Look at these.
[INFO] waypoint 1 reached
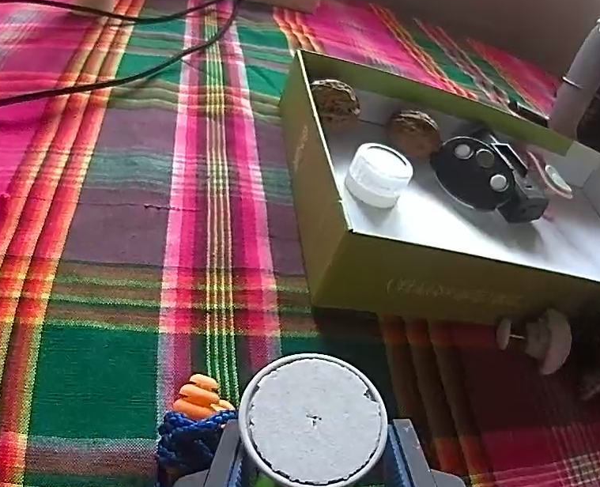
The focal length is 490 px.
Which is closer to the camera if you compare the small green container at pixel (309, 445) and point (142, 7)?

The small green container at pixel (309, 445).

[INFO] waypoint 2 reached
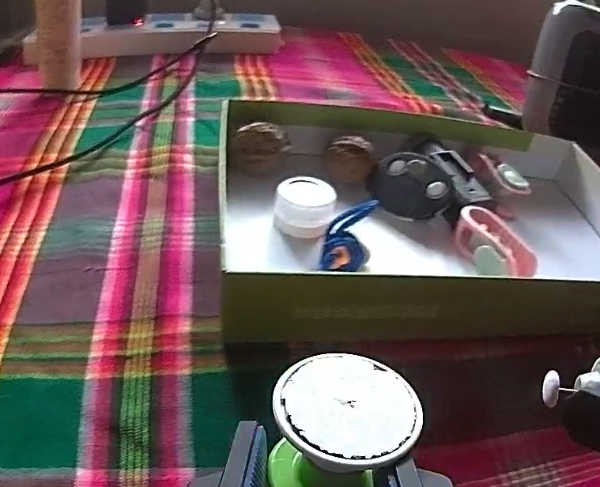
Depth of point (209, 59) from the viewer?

16.6 inches.

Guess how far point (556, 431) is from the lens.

6.4 inches.

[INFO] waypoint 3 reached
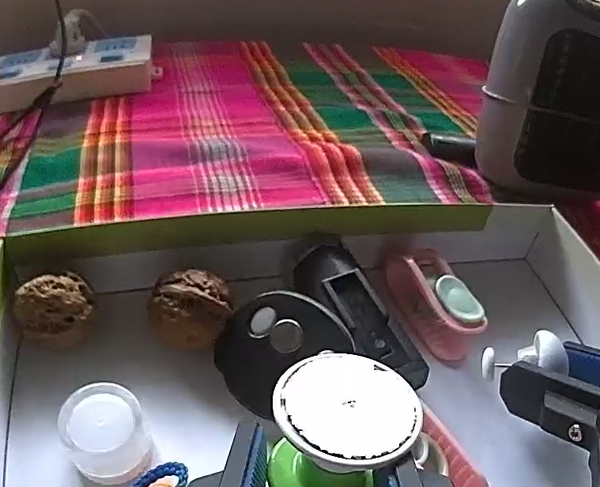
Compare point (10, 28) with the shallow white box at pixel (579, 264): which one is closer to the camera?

The shallow white box at pixel (579, 264).

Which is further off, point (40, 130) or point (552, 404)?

Point (40, 130).

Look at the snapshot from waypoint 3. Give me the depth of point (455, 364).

7.0 inches.

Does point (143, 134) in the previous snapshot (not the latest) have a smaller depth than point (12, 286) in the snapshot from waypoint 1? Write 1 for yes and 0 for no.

0

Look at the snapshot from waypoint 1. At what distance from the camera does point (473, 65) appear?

19.2 inches.

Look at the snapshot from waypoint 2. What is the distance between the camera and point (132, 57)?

16.6 inches.

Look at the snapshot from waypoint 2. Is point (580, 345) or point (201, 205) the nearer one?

Point (580, 345).

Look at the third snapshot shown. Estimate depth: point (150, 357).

6.5 inches.

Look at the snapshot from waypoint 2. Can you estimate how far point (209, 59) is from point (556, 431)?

15.8 inches.

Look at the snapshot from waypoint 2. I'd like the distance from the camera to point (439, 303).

6.8 inches.

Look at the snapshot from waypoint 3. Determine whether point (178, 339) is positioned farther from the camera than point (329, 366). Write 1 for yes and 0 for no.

1

